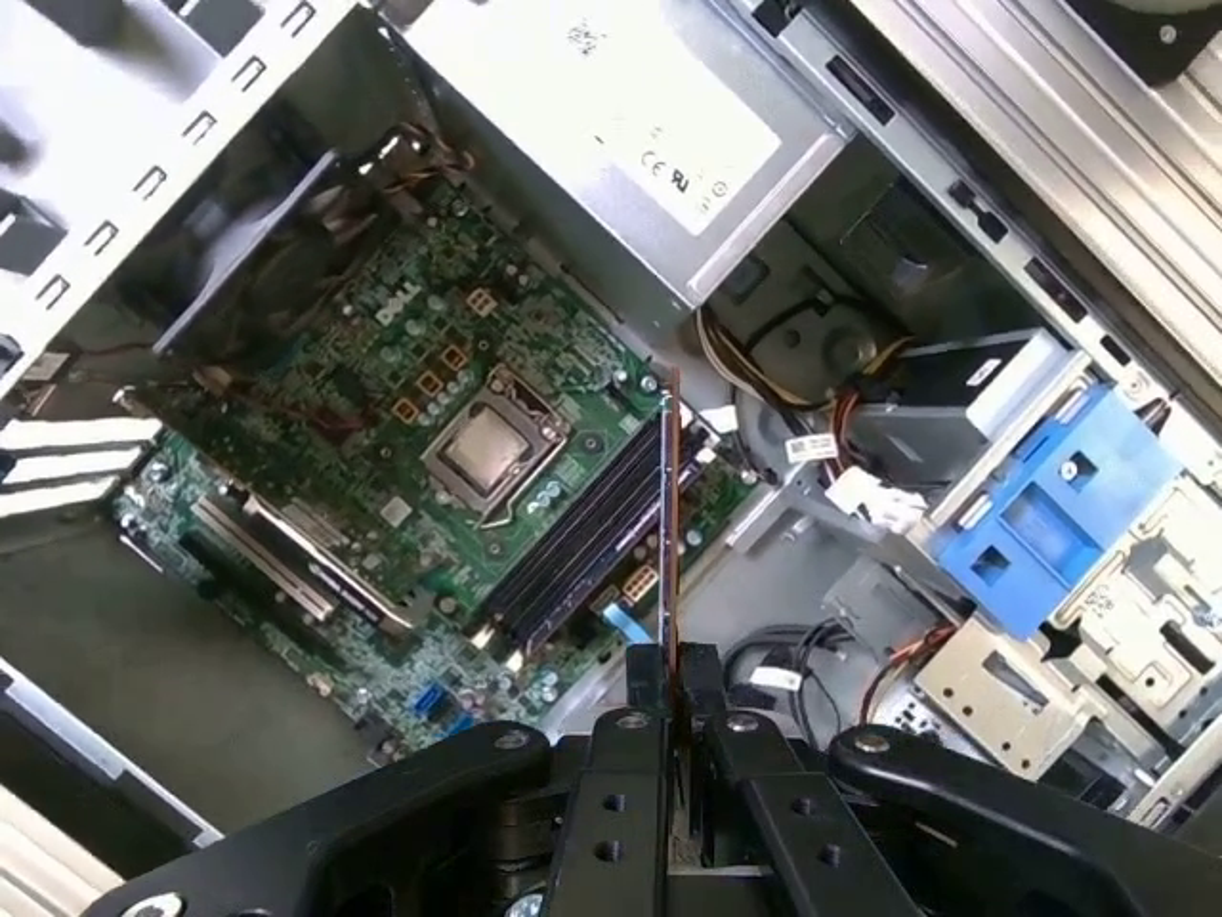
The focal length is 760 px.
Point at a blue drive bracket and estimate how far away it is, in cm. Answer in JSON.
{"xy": [1083, 476], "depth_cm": 25.5}
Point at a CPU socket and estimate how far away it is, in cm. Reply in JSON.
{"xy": [506, 434], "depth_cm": 38.8}
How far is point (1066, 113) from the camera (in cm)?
40.2
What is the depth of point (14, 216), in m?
0.349
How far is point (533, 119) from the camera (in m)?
0.243
